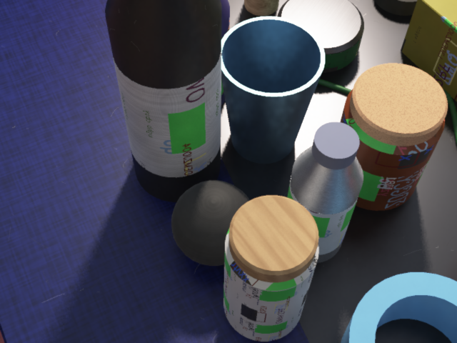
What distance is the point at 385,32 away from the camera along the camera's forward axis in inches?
26.66

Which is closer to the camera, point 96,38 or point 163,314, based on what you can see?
point 163,314

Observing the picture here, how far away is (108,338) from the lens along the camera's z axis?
1.639ft

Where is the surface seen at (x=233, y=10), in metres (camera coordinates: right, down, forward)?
(0.006, -0.169, 0.691)

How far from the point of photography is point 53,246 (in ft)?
1.773

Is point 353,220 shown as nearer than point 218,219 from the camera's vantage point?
No

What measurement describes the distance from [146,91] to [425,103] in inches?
8.08

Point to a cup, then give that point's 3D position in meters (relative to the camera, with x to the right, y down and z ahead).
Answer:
(268, 69), at (0.035, -0.089, 0.573)

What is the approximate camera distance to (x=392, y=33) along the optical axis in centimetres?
67.6

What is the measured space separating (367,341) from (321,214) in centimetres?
9.2

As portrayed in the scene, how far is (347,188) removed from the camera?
452 mm

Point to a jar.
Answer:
(394,131)

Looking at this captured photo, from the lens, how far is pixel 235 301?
45.3 centimetres

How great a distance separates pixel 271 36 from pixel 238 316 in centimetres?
23.0

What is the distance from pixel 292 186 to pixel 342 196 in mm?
39

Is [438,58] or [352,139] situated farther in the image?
[438,58]

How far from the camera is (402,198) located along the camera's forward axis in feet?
1.796

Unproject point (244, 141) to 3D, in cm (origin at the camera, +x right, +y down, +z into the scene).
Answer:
(1.4, -2.6, 56.2)

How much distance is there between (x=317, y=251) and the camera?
0.425 m
